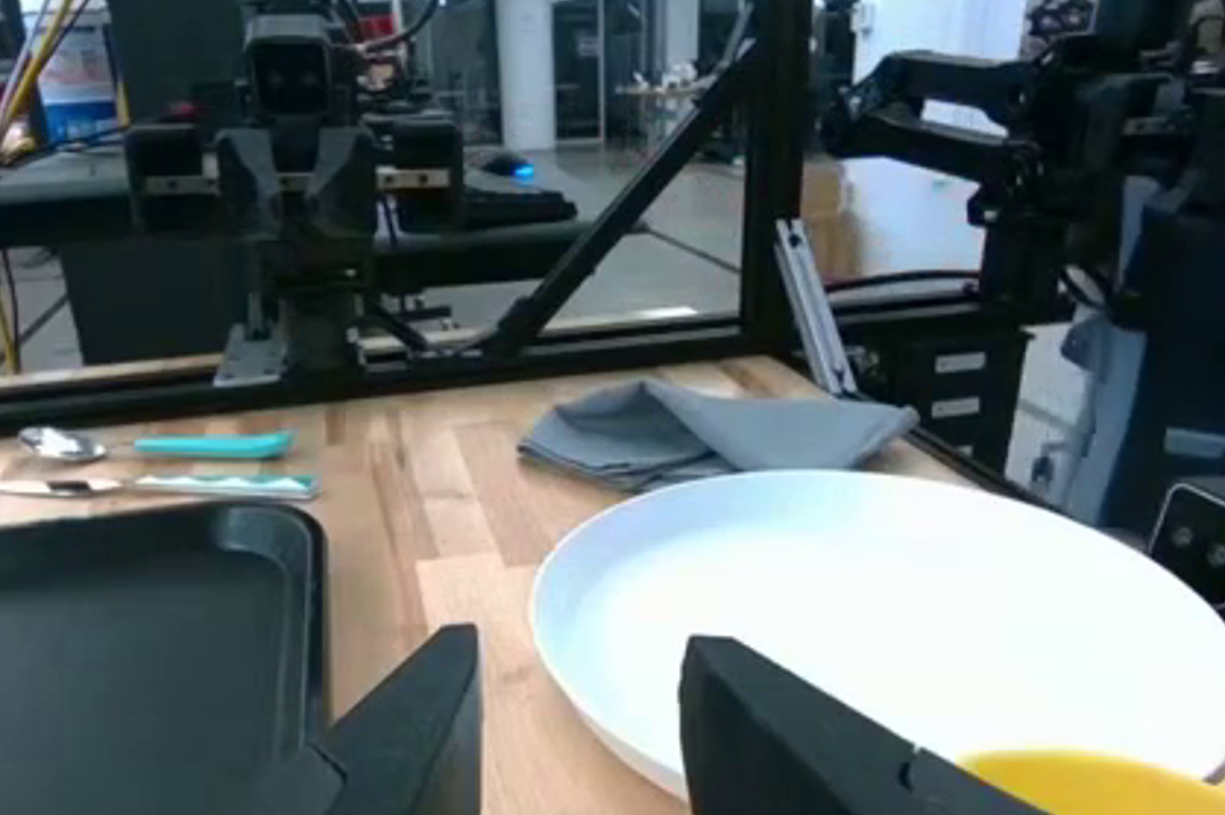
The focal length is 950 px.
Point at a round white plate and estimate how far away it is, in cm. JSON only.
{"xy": [950, 608], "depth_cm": 39.2}
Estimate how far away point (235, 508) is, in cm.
49.7
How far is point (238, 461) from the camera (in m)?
0.631
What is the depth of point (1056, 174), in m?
0.755
